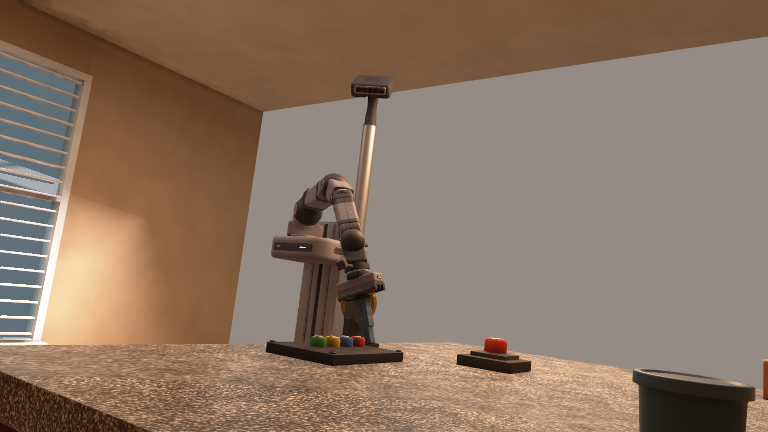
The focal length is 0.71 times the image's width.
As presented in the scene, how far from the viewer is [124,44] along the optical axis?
13.384ft

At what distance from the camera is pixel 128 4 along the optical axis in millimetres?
3458

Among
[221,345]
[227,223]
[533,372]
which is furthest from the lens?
[227,223]

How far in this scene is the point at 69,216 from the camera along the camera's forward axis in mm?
3830

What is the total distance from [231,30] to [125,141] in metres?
1.265

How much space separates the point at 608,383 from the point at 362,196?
103.9 cm

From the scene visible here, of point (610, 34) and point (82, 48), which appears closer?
point (610, 34)

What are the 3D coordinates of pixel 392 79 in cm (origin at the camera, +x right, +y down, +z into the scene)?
(3.2, -52.1, 208.9)

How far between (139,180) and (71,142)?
1.961 ft

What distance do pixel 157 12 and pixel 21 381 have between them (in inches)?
132.29

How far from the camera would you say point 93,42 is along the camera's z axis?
3961 mm

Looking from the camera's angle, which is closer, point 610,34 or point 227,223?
point 610,34

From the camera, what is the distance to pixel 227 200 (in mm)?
4955

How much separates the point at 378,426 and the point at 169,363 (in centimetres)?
46.9

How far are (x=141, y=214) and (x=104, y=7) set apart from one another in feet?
5.010

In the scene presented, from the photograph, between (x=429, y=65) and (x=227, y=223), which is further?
(x=227, y=223)

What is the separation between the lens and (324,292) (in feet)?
6.770

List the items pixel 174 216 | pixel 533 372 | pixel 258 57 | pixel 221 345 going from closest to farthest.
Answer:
pixel 221 345
pixel 533 372
pixel 258 57
pixel 174 216

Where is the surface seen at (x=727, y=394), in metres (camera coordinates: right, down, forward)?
(0.222, 0.115, 0.354)

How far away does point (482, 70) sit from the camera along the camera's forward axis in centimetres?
384.6

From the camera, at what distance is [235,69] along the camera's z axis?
4324 mm

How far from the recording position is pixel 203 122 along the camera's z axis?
4.739 meters

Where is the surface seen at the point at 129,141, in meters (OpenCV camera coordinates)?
(-1.946, -0.570, 4.189)
